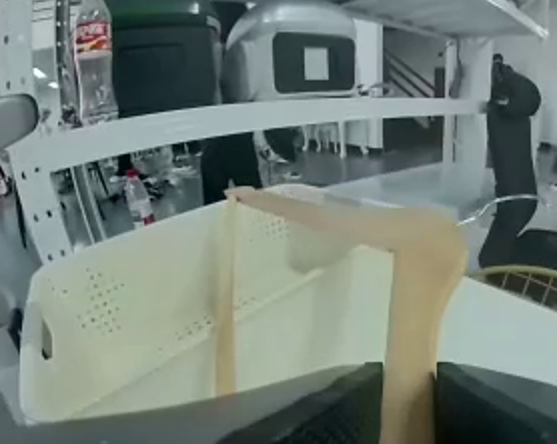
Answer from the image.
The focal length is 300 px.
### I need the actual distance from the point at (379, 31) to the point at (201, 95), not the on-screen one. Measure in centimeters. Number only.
365.9

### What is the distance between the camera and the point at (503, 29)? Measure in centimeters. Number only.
101.6

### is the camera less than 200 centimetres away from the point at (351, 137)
no

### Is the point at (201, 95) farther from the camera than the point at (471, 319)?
yes

